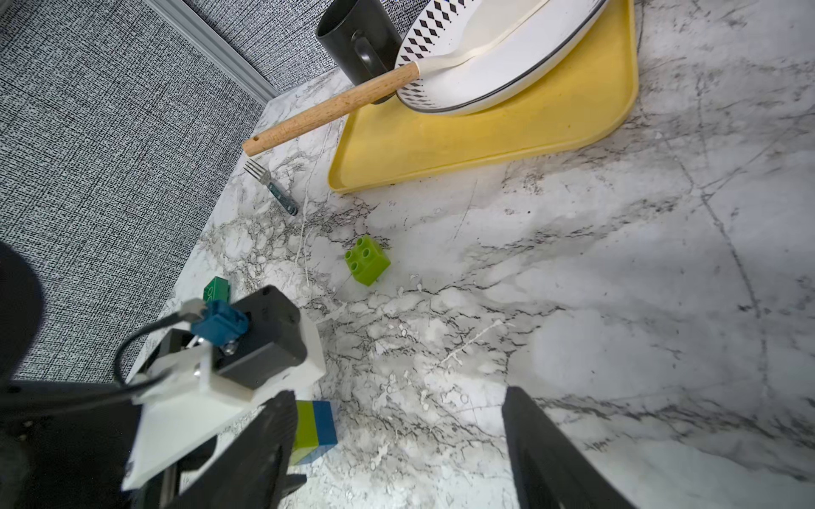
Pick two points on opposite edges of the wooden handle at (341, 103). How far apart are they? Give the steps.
Physical size ≈ 18.7 cm
Edges: (244, 150), (418, 68)
Size in the image = sqrt((418 - 244)^2 + (150 - 68)^2) = 192 px
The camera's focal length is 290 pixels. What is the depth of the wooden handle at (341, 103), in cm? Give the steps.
Depth = focal length * physical size / size in the image = 290 * 18.7 / 192 = 28.2 cm
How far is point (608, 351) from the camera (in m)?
0.153
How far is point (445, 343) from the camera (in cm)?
20.8
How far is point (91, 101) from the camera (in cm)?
55.1
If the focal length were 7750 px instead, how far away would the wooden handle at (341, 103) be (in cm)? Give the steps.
Depth = focal length * physical size / size in the image = 7750 * 18.7 / 192 = 754.8 cm
